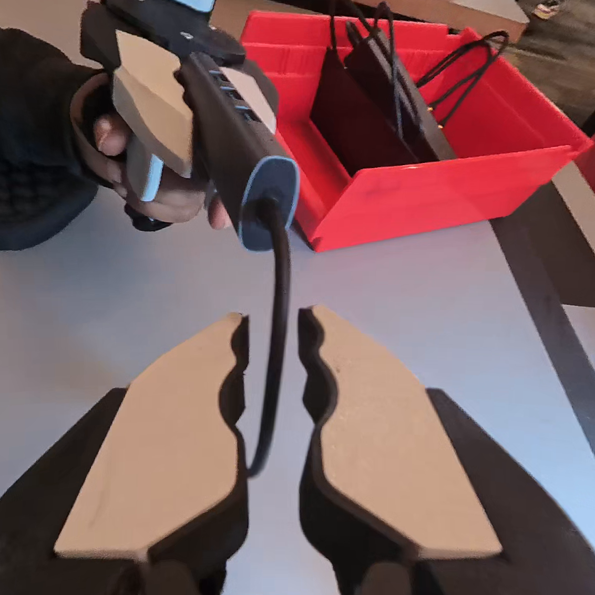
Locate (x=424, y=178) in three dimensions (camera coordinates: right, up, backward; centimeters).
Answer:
(10.1, 9.0, -36.1)

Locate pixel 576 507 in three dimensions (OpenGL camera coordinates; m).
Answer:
(0.213, -0.165, -0.318)

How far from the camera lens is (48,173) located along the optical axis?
0.347 metres

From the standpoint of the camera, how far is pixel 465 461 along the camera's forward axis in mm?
75

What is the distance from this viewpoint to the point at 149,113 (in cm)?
16.5

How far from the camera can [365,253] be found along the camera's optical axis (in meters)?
0.422

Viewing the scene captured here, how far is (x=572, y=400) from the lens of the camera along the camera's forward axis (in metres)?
0.381

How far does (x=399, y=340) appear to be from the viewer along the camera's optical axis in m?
0.369

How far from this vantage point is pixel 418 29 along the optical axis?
0.503 m

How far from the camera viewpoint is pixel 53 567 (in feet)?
0.180

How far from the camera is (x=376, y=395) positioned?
0.092 metres

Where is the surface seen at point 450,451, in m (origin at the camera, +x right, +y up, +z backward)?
(0.028, -0.030, -0.078)
